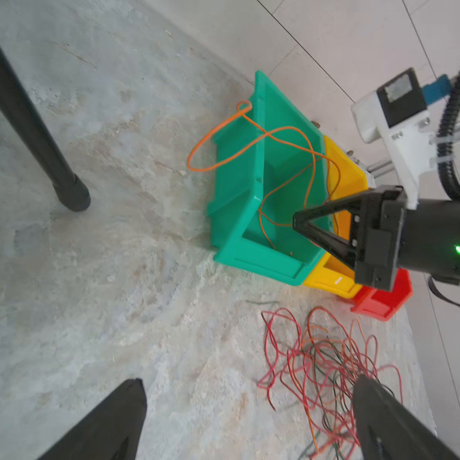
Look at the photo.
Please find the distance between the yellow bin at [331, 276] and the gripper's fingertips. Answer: roughly 26.4 centimeters
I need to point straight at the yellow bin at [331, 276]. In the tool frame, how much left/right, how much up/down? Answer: right: 10.6 centimeters, then down: 10.3 centimeters
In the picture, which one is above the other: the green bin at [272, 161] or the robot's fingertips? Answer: the green bin at [272, 161]
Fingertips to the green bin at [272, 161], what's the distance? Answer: roughly 31.2 centimeters
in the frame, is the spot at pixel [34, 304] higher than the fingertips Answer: yes
